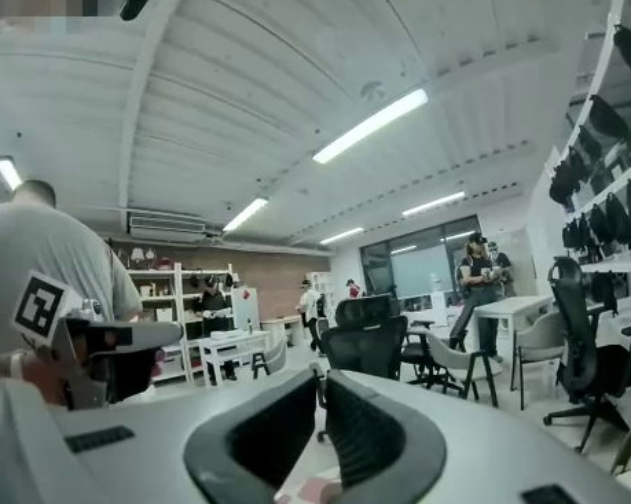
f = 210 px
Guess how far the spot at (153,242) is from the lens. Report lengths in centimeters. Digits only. 341.0
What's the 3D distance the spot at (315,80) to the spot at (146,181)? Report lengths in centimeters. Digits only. 241.8
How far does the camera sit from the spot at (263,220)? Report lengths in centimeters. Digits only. 422.7
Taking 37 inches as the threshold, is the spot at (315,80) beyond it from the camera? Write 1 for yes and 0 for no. 1
